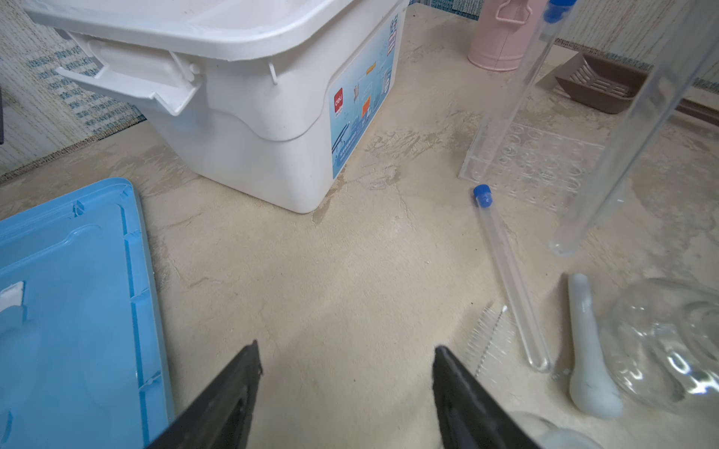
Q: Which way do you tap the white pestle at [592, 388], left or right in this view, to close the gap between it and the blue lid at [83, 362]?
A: left
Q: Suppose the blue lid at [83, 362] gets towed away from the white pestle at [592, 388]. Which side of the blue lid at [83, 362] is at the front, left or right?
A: left
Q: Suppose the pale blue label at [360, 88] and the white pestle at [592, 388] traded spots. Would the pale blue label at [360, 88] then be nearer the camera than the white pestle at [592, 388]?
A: yes
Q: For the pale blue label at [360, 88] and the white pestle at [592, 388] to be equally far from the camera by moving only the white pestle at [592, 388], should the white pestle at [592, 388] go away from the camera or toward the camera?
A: away from the camera
